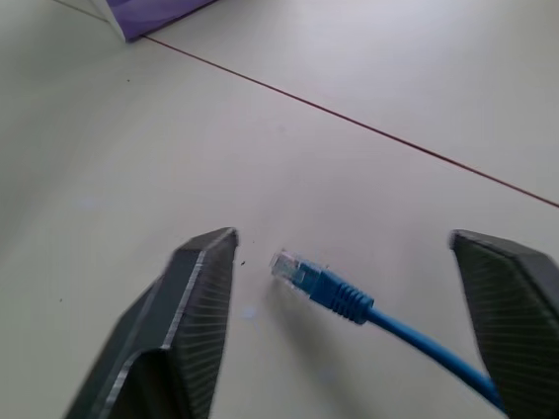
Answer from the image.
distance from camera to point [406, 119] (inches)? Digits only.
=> 7.7
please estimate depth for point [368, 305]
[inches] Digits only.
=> 4.9
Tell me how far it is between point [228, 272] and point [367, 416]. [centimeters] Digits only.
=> 6.8
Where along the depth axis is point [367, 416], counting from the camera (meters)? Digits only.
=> 0.117
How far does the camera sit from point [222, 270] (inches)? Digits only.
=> 3.3
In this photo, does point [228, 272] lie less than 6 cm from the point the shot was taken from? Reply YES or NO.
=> NO
